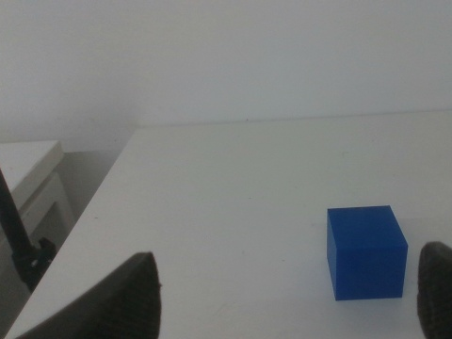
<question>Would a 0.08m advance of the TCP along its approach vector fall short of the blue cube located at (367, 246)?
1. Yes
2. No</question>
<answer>1. Yes</answer>
